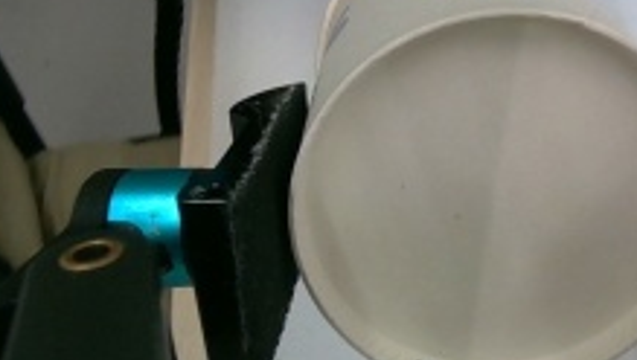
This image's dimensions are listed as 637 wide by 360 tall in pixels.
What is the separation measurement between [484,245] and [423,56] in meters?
0.03

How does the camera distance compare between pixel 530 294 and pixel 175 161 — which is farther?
pixel 175 161

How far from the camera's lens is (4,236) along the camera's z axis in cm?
36.3

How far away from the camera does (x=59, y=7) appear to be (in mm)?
1372

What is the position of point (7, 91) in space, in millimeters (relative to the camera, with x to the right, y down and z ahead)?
(-226, -66, 515)

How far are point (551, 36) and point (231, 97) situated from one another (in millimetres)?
227

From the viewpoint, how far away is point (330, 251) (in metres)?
0.09

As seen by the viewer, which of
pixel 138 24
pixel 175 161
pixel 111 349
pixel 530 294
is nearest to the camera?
pixel 111 349

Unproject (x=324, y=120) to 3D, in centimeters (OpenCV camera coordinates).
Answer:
(0.1, -0.7, 7.8)

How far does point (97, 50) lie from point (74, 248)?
128.8cm

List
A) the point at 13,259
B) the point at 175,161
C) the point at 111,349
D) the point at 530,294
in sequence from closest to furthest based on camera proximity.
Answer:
the point at 111,349, the point at 530,294, the point at 13,259, the point at 175,161

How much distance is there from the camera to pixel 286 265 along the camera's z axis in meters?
0.09

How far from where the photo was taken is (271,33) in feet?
1.01

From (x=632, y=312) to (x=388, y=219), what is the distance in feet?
0.12

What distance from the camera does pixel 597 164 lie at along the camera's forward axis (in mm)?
75

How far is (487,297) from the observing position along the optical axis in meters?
0.09

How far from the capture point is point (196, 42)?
1.040 ft

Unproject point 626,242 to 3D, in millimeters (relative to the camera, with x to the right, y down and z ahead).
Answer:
(41, 8, 79)

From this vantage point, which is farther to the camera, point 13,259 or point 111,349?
point 13,259

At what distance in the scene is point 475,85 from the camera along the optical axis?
0.07m

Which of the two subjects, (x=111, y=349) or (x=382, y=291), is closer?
(x=111, y=349)

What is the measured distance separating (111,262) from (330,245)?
28 mm
